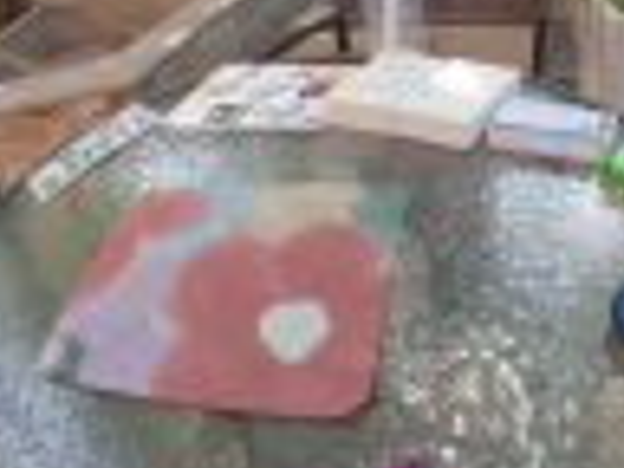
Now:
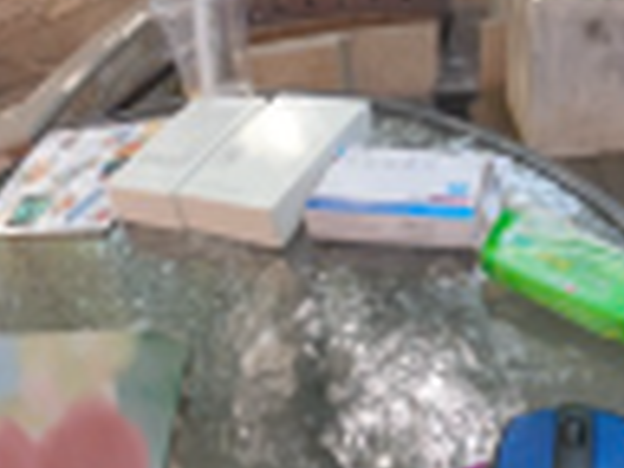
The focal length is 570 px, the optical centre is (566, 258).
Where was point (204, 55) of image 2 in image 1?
[390, 25]
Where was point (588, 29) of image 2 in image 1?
out of view
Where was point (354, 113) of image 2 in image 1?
[510, 77]
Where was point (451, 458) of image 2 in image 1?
[585, 257]
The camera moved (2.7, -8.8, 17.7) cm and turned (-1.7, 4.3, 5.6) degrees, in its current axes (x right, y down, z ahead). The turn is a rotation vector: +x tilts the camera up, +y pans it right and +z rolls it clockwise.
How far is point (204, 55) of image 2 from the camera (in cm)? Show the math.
Match in image 1: (390, 25)
Lens distortion: too large to triangulate
Depth ≈ 34.7 cm
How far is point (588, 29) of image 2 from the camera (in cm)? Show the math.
Match in image 1: out of view, so can't triangulate
Depth ≈ 142.6 cm
